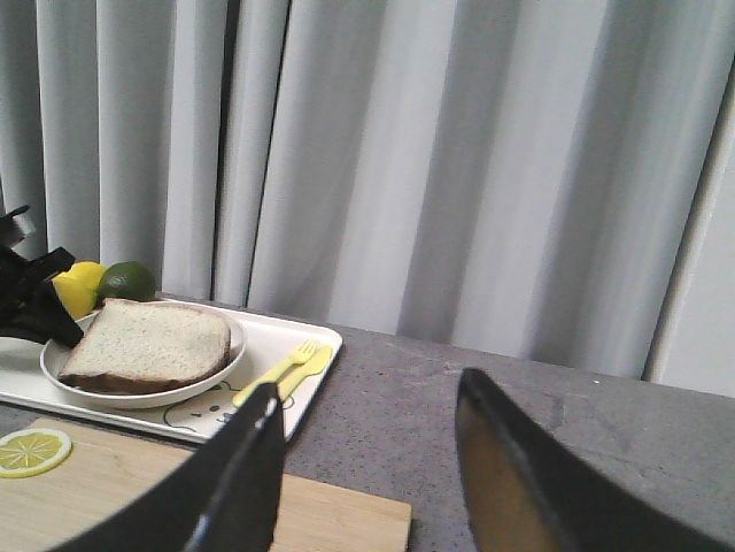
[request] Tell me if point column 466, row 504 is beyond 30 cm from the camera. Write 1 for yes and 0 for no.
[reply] 0
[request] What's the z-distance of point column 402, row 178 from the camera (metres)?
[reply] Around 0.737 m.
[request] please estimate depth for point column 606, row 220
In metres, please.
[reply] Approximately 0.729 m.
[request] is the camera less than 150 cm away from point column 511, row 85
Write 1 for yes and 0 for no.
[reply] 1
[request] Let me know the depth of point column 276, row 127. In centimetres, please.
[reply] It's roughly 73.0 cm from the lens.
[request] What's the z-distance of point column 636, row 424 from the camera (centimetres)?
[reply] 62.6 cm.
